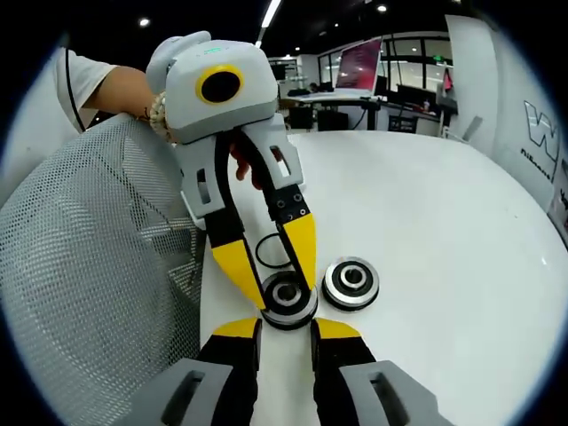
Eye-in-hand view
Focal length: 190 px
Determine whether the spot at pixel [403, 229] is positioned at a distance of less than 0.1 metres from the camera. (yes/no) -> No
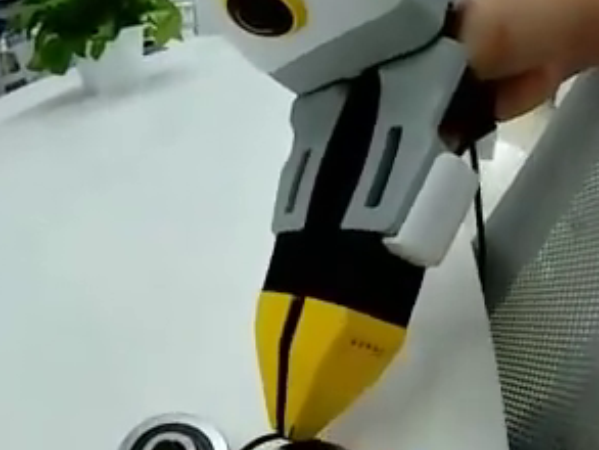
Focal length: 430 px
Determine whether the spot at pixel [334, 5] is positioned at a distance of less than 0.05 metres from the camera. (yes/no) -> No
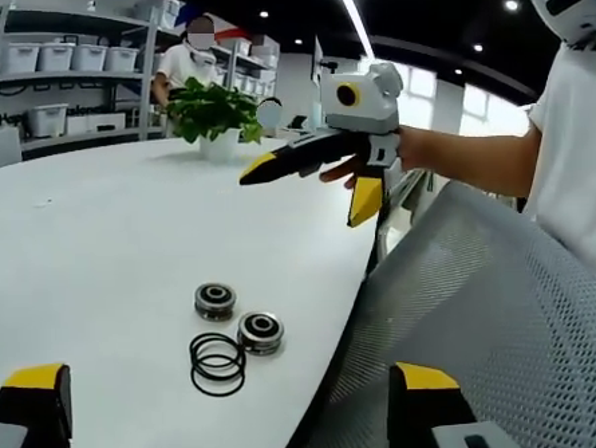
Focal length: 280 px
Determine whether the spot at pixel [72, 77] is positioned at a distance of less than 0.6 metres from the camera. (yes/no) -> No
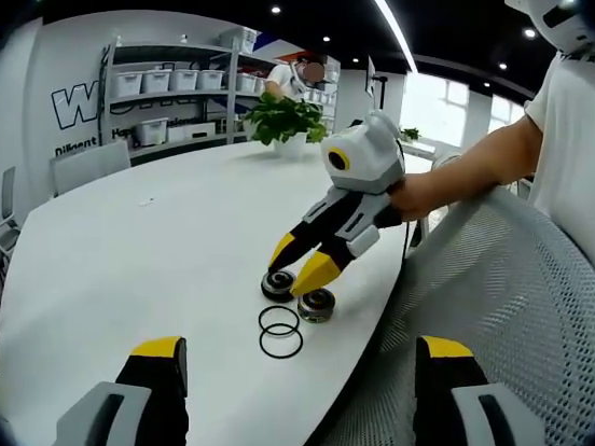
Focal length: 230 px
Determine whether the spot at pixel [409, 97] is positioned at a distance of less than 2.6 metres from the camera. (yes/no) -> No
